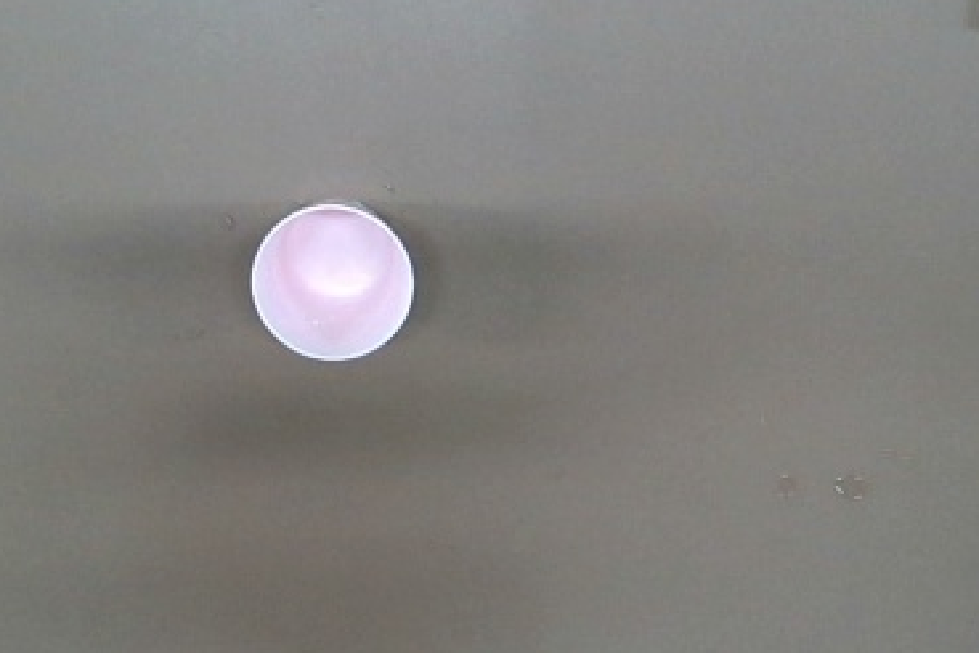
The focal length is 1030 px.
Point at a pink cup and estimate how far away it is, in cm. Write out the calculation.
Pixel: (332, 282)
Opposite edges: (275, 226), (389, 340)
Span in pixels = √((389 - 275)² + (340 - 226)²) = 161 px
Real span ≈ 8.5 cm
Depth = focal length × real span / span in pixels = 1030 × 8.5 / 161 = 54.4 cm
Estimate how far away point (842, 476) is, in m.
0.621
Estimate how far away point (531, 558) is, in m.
0.625
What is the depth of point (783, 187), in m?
0.571
